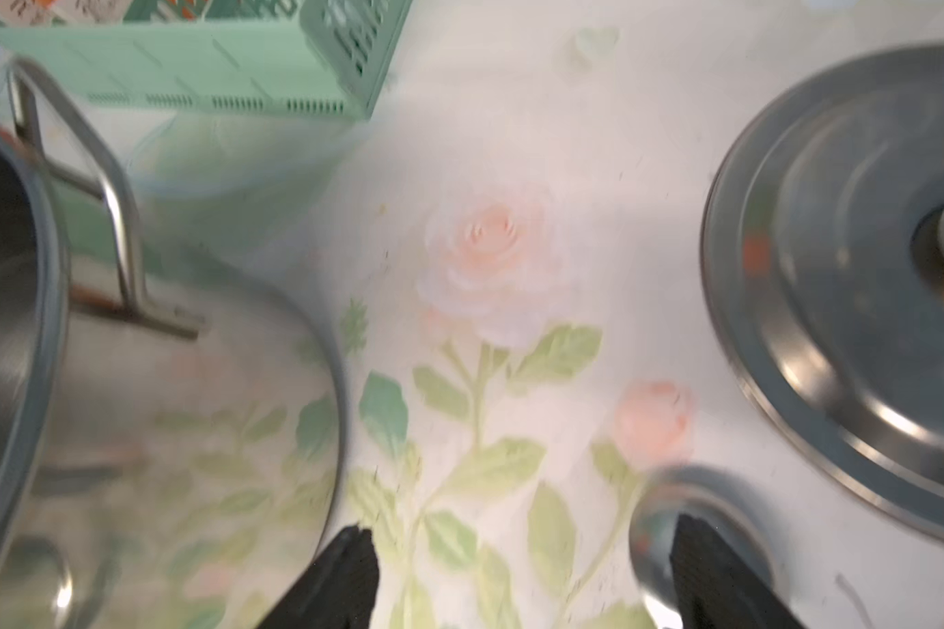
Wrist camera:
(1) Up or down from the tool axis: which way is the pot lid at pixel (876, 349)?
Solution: down
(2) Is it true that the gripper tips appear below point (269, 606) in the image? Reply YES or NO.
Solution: NO
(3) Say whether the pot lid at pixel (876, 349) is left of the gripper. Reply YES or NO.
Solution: NO
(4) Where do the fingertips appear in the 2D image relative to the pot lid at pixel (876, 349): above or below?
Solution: below
